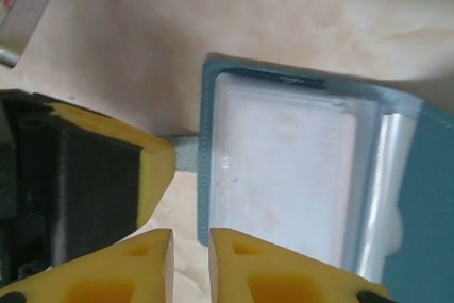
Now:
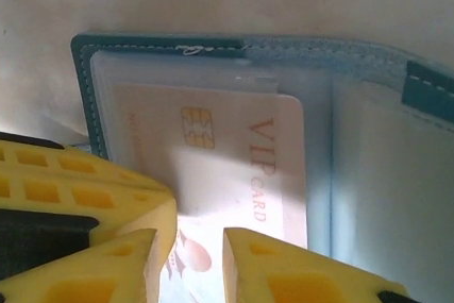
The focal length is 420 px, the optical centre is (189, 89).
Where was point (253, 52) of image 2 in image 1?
[330, 86]
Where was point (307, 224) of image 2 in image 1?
[351, 197]
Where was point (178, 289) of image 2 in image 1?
hidden
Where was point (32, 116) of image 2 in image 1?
[151, 111]
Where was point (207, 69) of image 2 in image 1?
[302, 93]
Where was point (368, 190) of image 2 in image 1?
[392, 179]
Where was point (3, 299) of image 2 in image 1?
on the gripper
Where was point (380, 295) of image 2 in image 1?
on the gripper
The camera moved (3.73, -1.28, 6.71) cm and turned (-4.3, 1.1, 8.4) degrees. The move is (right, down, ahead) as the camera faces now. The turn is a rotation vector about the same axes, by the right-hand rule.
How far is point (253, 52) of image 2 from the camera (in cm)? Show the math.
In image 1: (330, 86)
Lens distortion: small
Without the rotation = (330, 86) rotated by (4.3, -1.1, -8.4) degrees = (318, 35)
Disparity in x = 318 - 253 = 65 px
Pixels from centre = 318 - 189 = 129 px
Depth = (focal length * move right - pixels from centre * move ahead) / disparity = (420 * 3.73 - 129 * 6.71) / 65 = (1566.6 - 865.59) / 65 = 701.01 / 65 = 10.8 cm
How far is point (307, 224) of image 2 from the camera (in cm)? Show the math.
In image 1: (351, 197)
Lens distortion: small
Without the rotation = (351, 197) rotated by (4.3, -1.1, -8.4) degrees = (351, 140)
Disparity in y = 140 - 224 = -84 px
Pixels from centre = 140 - 89 = 51 px
Depth = (focal length * move down - pixels from centre * move ahead) / disparity = (420 * (-1.28) - 51 * 6.71) / (-84) = (-537.6 - 342.21) / (-84) = -879.81 / (-84) = 10.5 cm
